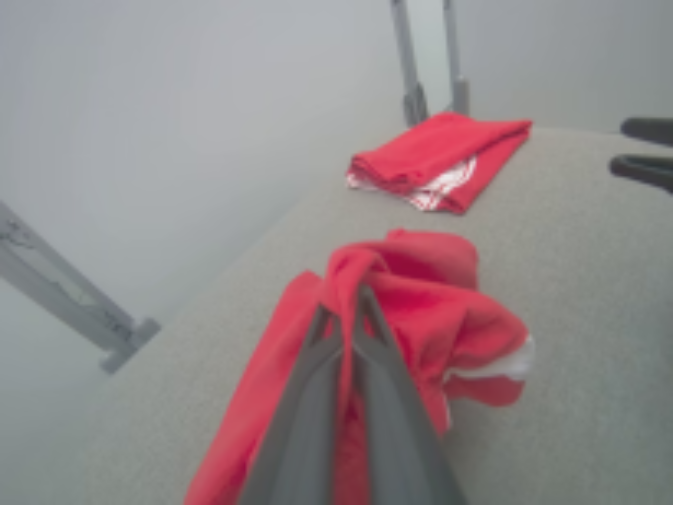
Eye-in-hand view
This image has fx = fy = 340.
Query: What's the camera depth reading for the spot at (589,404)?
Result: 217 millimeters
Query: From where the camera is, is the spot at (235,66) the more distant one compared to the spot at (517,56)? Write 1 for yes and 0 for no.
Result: 0
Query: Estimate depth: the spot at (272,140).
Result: 779 millimeters
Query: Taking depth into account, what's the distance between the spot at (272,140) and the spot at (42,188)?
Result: 421 millimeters
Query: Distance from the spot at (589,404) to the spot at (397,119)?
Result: 994 millimeters
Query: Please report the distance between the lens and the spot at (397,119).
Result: 1069 millimeters
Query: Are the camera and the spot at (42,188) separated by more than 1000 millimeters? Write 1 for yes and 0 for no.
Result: 0
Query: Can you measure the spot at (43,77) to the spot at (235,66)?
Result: 308 millimeters
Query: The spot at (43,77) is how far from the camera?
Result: 488 millimeters
